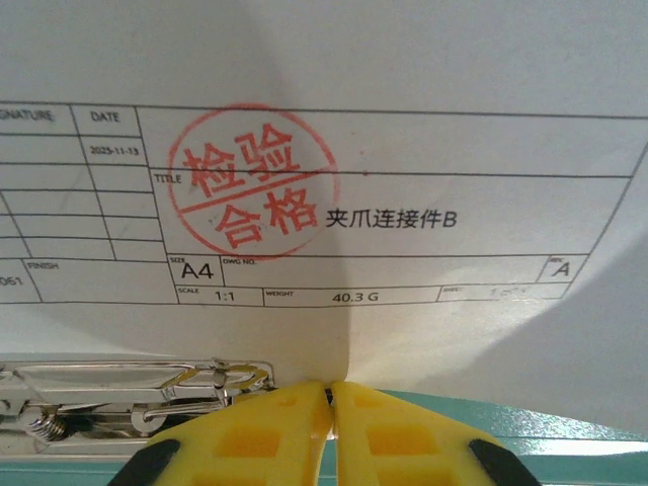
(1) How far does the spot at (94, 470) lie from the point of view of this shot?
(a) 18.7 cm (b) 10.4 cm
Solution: (b) 10.4 cm
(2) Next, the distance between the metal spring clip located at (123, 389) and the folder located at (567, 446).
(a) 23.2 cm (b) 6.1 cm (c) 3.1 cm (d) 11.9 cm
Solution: (d) 11.9 cm
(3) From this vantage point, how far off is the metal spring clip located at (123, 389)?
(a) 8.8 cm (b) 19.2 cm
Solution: (a) 8.8 cm
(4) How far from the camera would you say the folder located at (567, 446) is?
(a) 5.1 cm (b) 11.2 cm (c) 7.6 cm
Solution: (b) 11.2 cm
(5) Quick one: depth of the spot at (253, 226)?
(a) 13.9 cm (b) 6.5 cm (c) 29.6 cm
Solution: (b) 6.5 cm
